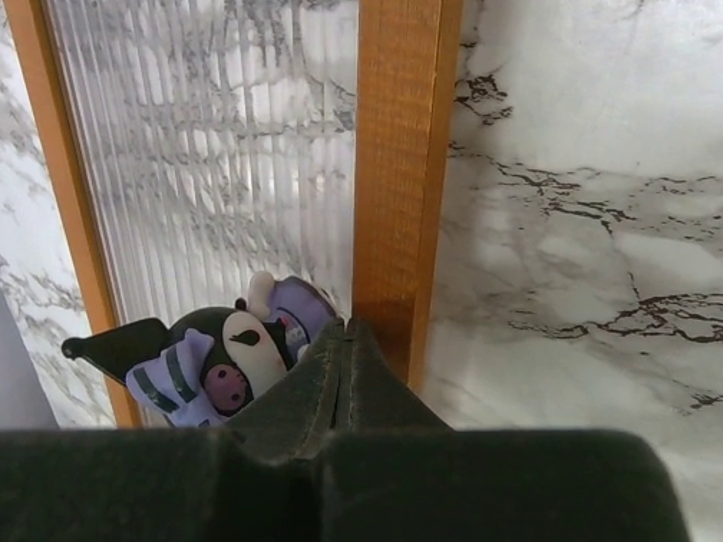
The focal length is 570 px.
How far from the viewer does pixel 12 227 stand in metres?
0.373

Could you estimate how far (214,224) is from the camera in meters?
0.218

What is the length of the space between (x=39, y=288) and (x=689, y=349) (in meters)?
0.398

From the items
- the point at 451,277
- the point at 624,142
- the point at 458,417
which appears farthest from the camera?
the point at 458,417

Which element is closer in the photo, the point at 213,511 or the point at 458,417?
the point at 213,511

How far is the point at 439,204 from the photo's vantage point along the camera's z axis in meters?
0.130

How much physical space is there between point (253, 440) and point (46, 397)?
1.651 ft

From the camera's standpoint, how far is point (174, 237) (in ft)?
0.786

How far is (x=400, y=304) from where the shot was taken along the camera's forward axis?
0.141 m

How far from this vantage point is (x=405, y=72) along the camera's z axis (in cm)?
11.3

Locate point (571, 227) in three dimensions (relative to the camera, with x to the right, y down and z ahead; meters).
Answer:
(0.049, -0.010, 0.130)

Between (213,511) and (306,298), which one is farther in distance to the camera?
(306,298)

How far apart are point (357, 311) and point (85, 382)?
1.092 ft

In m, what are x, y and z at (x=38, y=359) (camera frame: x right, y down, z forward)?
(-0.265, 0.072, 0.464)

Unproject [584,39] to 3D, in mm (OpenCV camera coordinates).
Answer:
(45, -47, 112)

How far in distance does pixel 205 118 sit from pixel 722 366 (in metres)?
0.169

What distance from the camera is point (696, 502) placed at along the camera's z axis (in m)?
0.139

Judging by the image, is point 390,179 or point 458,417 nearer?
point 390,179

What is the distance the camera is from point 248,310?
15.0 centimetres

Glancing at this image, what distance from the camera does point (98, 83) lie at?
0.743 ft

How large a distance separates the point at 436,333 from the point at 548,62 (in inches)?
3.30

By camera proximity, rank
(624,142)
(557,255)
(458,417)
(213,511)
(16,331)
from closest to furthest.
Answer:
1. (213,511)
2. (624,142)
3. (557,255)
4. (458,417)
5. (16,331)

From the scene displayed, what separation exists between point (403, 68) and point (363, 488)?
97 mm
